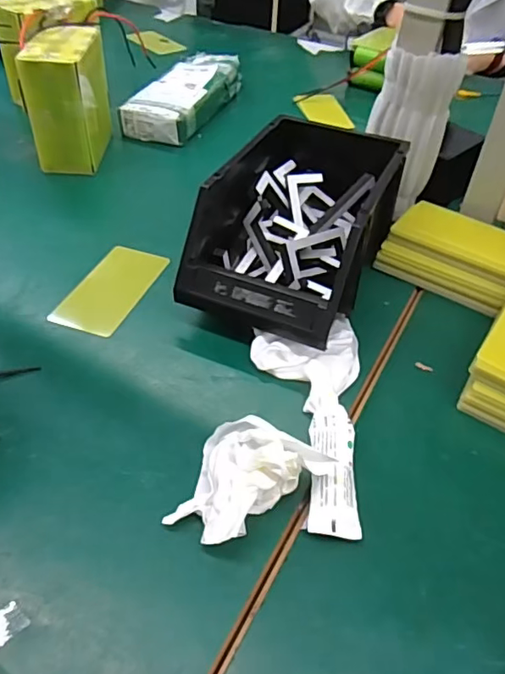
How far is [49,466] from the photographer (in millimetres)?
419

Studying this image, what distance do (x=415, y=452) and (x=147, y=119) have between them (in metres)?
0.614

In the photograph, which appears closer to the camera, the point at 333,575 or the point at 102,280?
the point at 333,575

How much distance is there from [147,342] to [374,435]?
0.229 m

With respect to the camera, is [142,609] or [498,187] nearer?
[142,609]

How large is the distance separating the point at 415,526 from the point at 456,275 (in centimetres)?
28.3

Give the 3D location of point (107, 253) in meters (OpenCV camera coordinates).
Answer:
(-0.170, -0.098, 0.637)

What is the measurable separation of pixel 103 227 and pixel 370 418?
0.413 m

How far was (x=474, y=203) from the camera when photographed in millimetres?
612

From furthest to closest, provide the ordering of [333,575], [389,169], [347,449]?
[389,169], [347,449], [333,575]

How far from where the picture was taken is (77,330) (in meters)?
0.533

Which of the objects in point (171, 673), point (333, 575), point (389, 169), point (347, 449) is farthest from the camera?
point (389, 169)

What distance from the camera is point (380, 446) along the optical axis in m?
0.440

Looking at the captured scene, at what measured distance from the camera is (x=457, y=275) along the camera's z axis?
566 mm

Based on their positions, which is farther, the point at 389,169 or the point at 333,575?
the point at 389,169

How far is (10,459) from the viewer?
422 mm

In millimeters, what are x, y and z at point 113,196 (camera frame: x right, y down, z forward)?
(-184, -187, 725)

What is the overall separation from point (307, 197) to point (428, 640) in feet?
1.478

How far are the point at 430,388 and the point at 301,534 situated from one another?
7.57 inches

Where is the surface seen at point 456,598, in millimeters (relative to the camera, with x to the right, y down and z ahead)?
(139, 178, 363)

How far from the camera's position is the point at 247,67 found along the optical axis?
41.62 inches

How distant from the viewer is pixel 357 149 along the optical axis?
2.193 ft

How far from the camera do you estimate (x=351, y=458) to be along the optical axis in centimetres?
41.5
